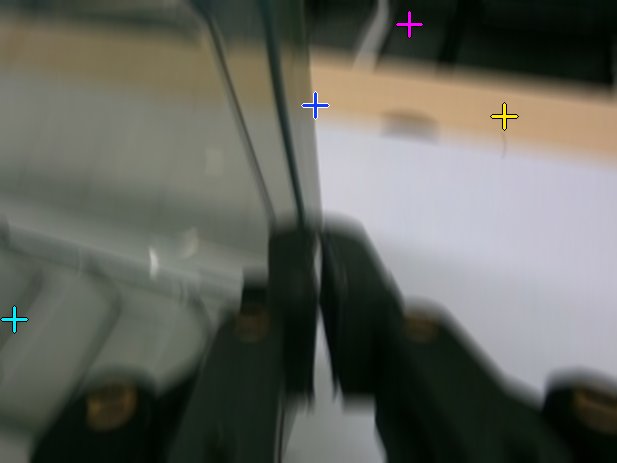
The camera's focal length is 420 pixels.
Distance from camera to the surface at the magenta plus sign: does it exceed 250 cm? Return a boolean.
False
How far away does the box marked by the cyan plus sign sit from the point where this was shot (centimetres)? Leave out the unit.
19.4
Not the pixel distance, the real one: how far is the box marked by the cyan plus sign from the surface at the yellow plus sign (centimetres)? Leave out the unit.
32.8
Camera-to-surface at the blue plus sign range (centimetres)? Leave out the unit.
31.7
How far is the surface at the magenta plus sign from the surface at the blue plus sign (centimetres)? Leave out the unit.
139.6
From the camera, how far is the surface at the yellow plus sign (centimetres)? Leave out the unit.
30.6
